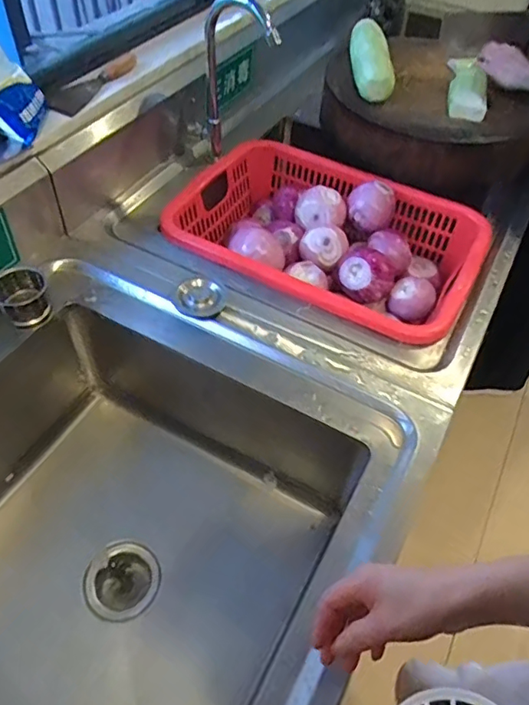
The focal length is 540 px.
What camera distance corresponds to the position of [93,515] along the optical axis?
832 millimetres

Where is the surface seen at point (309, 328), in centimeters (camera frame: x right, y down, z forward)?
(6.5, -3.5, 78.8)

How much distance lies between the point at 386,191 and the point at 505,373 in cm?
92.5

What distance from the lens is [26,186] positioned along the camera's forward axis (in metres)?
0.776

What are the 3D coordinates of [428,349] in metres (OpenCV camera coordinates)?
(0.234, -0.004, 0.774)

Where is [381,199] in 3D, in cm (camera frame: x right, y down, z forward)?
(20.7, -27.1, 95.6)

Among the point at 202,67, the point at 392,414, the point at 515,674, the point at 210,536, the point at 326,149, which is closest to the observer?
the point at 515,674

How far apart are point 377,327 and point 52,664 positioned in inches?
25.12

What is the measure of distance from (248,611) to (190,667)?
10.5cm

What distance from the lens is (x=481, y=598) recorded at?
0.406 meters

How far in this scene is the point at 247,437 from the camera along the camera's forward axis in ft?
2.801

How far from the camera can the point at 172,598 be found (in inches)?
31.04

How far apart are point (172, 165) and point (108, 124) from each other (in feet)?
0.509

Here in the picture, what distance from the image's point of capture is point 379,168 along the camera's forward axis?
1071mm

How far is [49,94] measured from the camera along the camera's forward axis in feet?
2.874

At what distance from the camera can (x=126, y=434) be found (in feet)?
2.978

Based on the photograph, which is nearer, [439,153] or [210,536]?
[210,536]

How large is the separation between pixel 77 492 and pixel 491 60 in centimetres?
107.7

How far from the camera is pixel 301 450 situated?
0.791m

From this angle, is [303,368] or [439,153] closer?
[303,368]

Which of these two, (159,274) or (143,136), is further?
(143,136)

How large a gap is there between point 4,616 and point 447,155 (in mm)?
1043

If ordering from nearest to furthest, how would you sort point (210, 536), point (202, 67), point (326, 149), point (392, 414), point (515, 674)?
point (515, 674) → point (392, 414) → point (210, 536) → point (202, 67) → point (326, 149)
